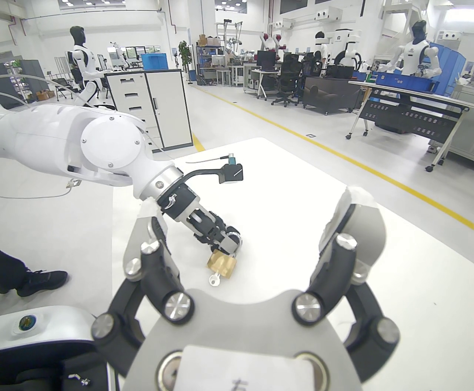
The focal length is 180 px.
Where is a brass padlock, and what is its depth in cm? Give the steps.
Location: (221, 264)
Opposite edges: (209, 258), (233, 269)
Size in pixels = √((233 − 209)² + (269 − 258)²) = 26 px
Physical size ≈ 4.5 cm
Distance from the camera = focal length × physical size ÷ size in pixels = 180 × 4.5 ÷ 26 = 31.2 cm
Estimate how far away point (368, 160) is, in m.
2.01
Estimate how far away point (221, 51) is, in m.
5.67
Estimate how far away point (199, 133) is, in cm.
283.2
